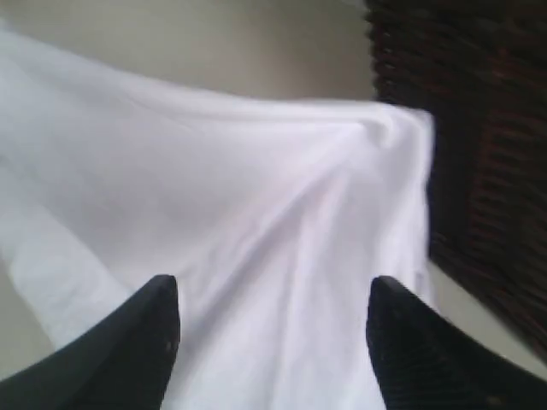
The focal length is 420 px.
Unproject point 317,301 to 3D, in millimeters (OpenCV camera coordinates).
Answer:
(37, 95, 347)

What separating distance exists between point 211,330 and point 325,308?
9.3 cm

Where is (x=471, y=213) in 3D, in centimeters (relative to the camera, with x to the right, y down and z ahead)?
(13.1, 1.8, 28.0)

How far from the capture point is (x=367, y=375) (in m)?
0.31

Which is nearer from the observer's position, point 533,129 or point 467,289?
point 533,129

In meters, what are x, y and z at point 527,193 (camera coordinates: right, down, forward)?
(0.138, 0.004, 0.230)

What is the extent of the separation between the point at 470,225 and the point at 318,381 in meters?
0.15

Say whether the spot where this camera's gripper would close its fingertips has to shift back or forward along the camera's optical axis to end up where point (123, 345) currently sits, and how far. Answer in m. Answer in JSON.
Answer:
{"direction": "back", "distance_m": 0.040}

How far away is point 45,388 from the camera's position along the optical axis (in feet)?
0.21

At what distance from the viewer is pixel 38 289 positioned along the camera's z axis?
38.8 centimetres

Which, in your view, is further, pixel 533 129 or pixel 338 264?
pixel 338 264

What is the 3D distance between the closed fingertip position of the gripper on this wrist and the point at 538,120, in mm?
164

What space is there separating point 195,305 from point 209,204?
0.332 feet

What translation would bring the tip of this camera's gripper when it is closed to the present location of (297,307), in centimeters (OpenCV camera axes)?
(1.9, 6.6, 22.6)

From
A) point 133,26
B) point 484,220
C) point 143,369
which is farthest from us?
point 133,26

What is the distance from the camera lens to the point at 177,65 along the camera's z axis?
580 millimetres

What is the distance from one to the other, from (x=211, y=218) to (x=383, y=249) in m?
0.16

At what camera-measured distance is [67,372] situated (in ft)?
0.23

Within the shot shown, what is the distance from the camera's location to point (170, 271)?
38.5 cm

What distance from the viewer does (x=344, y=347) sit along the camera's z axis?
1.053 feet

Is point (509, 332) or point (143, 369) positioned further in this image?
point (509, 332)

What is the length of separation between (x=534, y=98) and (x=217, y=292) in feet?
0.89

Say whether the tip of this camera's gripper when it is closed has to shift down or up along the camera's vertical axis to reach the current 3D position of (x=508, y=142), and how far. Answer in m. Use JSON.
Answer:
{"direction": "up", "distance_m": 0.057}

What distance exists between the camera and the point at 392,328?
0.10 meters

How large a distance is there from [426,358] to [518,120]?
0.572ft

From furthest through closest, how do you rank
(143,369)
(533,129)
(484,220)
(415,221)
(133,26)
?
(133,26) → (415,221) → (484,220) → (533,129) → (143,369)

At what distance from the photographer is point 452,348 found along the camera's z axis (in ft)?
0.26
